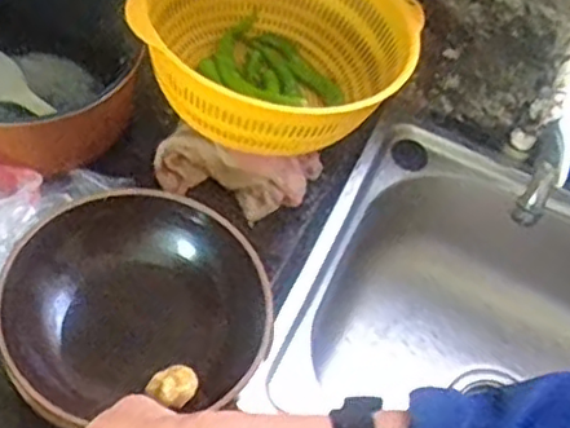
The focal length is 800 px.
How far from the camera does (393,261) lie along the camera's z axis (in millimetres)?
989

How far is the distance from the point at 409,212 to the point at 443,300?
13.1 cm

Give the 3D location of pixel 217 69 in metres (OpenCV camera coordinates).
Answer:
(-0.070, -0.148, 0.823)

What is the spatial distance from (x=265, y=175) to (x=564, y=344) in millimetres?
452

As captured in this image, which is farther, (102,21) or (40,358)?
(102,21)

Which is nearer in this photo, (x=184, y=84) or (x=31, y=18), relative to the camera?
(x=184, y=84)

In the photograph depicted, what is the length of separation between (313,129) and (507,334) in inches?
17.06

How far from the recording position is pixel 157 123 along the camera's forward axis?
32.90 inches

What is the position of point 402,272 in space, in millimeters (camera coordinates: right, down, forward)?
(139, 70, 992)

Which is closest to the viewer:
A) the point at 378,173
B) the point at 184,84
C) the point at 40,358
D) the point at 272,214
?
the point at 40,358

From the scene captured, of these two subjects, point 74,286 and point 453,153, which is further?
point 453,153

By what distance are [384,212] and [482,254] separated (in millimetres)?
125

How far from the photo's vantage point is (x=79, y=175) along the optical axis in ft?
2.43

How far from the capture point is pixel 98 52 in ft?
2.71

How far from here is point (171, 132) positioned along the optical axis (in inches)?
33.25

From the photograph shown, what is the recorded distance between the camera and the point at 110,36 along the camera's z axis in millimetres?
810

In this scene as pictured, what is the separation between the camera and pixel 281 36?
870 mm

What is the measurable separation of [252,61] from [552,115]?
297 mm

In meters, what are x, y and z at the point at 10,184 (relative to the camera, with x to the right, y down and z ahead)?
(-0.248, -0.027, 0.707)

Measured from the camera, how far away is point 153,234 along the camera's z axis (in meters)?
0.69

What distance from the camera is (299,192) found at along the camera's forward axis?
2.615 feet

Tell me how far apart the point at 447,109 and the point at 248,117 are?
326 millimetres

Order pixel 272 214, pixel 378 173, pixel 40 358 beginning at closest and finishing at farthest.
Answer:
pixel 40 358 < pixel 272 214 < pixel 378 173
